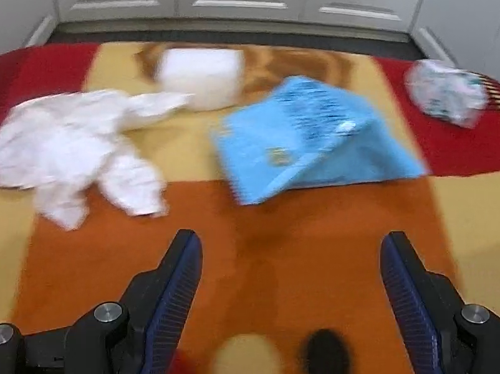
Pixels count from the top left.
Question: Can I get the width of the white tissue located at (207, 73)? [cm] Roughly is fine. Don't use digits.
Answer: Six centimetres.

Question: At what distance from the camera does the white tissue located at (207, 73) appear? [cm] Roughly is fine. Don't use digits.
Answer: Twenty-six centimetres.

